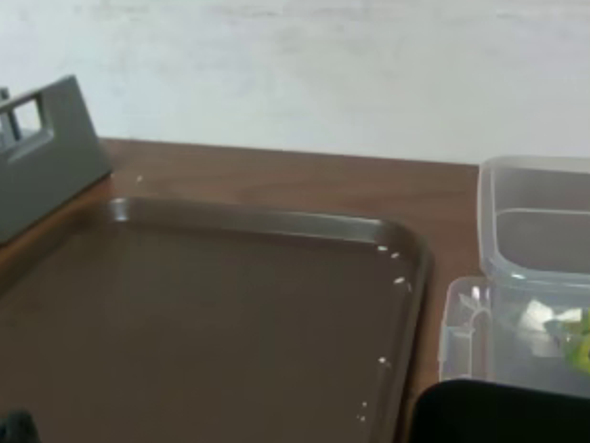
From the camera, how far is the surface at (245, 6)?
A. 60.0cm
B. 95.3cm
A.
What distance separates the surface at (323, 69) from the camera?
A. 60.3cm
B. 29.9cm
A.
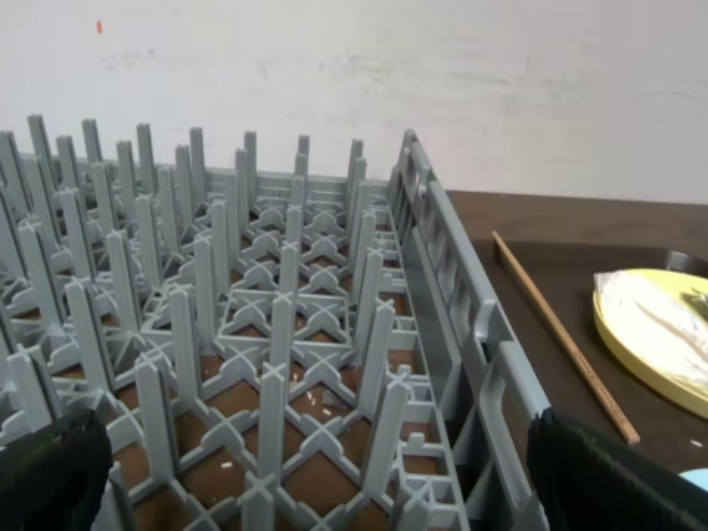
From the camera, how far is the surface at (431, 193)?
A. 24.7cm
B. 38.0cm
B.
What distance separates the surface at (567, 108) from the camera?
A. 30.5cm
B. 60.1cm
B.
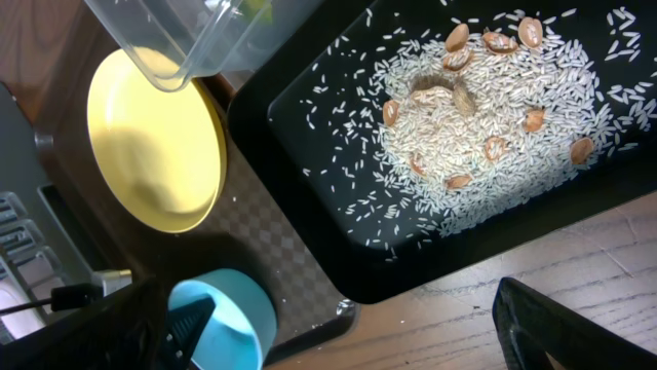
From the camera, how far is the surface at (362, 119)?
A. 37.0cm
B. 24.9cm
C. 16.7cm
B.
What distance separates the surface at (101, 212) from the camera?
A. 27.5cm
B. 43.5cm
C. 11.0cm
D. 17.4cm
B.
